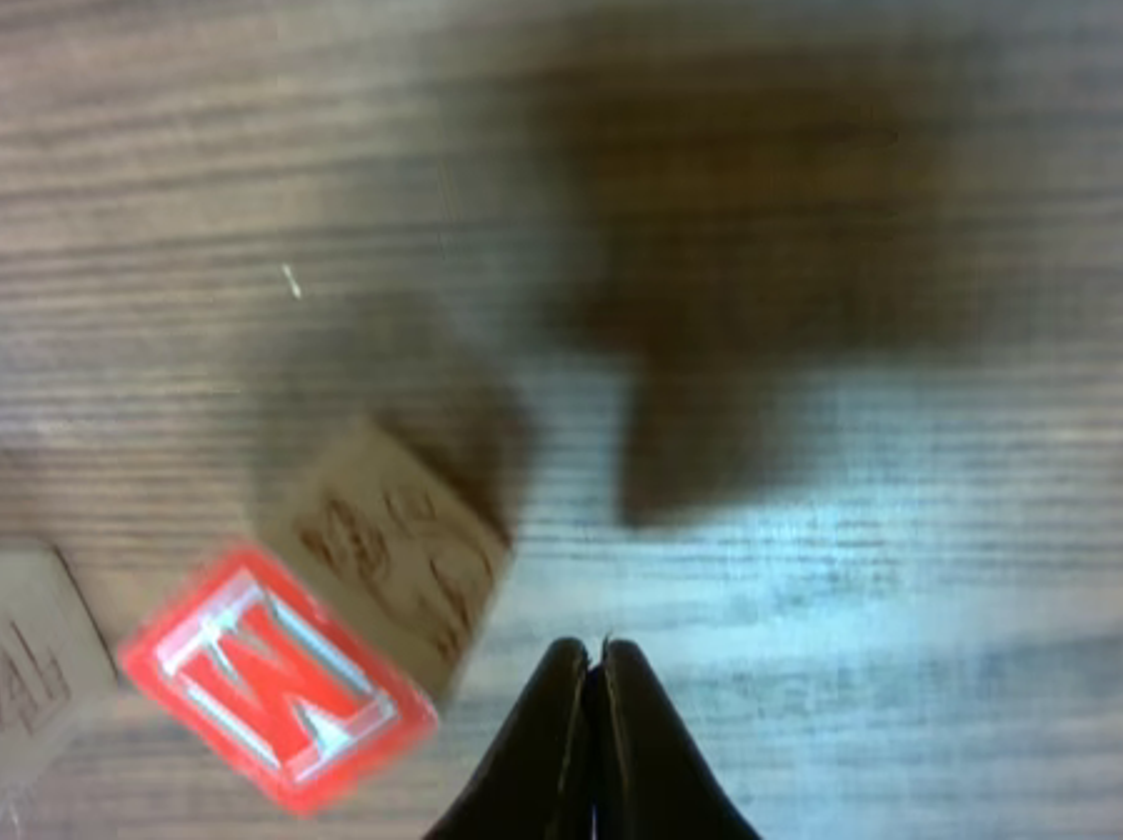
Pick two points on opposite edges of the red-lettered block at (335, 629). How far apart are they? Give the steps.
Real size ~ 3.0 cm
Edge pixels: (253, 542), (429, 730)
Size in the image = sqrt((429 - 253)**2 + (730 - 542)**2) = 258 px
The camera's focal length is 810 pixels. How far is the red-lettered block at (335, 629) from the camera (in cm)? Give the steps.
Distance = focal length * real size / size in the image = 810 * 3.0 / 258 = 9.4 cm
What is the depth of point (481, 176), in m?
0.096
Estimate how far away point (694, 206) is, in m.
0.093
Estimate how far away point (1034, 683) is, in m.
0.109
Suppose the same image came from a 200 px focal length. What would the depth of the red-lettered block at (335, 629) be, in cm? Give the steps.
Distance = focal length * real size / size in the image = 200 * 3.0 / 258 = 2.3 cm
